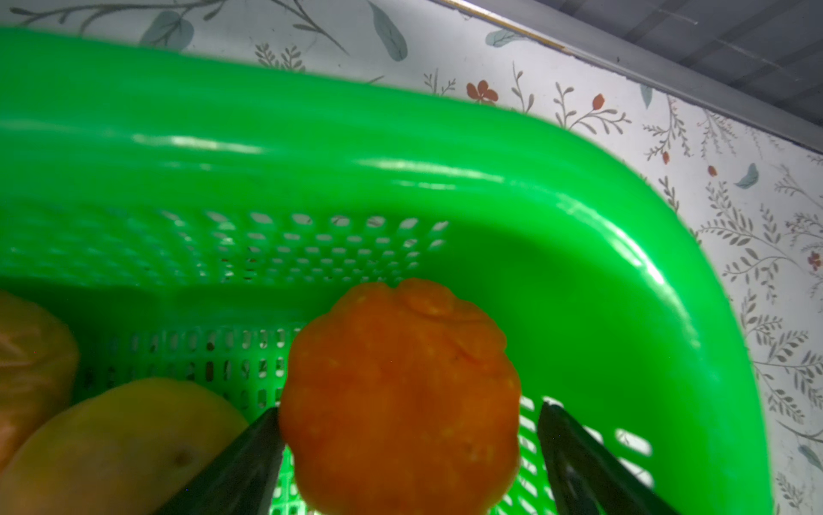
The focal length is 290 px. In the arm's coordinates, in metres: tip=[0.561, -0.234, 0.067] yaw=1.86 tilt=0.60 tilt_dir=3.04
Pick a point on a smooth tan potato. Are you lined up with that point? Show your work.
Smooth tan potato: pixel (125, 445)
Spot straight below the gripper: (409, 425)
Offset right in the image: about -0.074 m
Offset up in the image: about 0.005 m, after correcting for the viewing angle (in raw pixels, the point is below the landing spot)
Image right, in the arm's axes = (cos(yaw), sin(yaw)) = (cos(1.86), sin(1.86)) = (-0.285, 0.958)
Image up, in the arm's axes = (-sin(yaw), cos(yaw)) = (-0.958, -0.285)
Move = offset right * image right + offset up * image up = -0.074 * (-0.285, 0.958) + 0.005 * (-0.958, -0.285) = (0.016, -0.072) m
New position = tip + move = (0.561, -0.234) + (0.016, -0.072) = (0.577, -0.306) m
Distance to move = sqrt(0.016^2 + (-0.072)^2) = 0.074 m
Lined up (within 0.02 m)? 0.074 >= 0.02, so no
